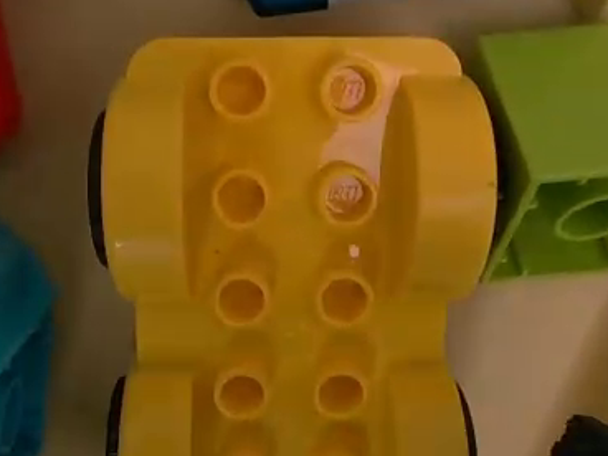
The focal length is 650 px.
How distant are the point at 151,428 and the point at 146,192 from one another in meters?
0.040

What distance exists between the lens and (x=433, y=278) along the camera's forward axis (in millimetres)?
101

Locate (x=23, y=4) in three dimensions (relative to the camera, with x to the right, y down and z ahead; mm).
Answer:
(-50, -40, 111)

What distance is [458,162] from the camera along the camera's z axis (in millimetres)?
94

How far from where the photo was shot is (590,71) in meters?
0.104

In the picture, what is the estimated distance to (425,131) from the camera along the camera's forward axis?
3.72 inches

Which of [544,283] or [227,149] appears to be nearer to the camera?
[227,149]

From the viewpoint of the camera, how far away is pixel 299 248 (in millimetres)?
103

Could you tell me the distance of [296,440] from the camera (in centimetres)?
11.1

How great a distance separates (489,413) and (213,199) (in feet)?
0.259

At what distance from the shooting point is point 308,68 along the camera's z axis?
0.097 m

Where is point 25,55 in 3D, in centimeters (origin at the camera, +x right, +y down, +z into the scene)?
(-5.1, -3.2, 11.3)

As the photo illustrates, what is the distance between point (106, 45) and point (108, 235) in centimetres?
4.2

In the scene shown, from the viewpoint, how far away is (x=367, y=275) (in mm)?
105

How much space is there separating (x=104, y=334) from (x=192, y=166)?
50 mm

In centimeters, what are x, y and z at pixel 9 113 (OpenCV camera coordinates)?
(-4.8, -1.9, 10.0)

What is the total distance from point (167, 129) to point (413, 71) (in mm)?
38

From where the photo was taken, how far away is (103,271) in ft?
0.409

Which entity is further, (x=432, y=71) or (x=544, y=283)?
(x=544, y=283)

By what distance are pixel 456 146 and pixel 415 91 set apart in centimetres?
1.0

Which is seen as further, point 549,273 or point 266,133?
point 549,273
